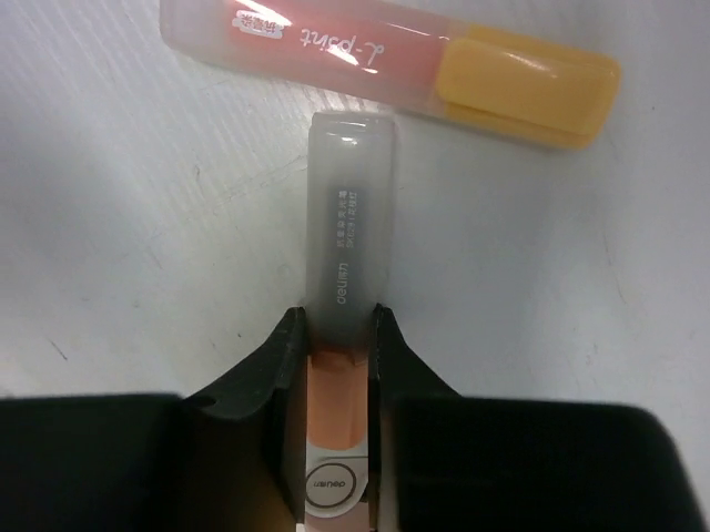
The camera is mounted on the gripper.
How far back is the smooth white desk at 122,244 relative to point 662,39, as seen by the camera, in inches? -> 1.4 in
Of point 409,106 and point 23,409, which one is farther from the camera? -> point 409,106
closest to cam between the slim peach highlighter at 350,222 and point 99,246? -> the slim peach highlighter at 350,222
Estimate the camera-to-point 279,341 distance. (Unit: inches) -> 4.4 in
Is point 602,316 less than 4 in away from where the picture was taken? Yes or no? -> no
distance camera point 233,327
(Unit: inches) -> 6.3 in
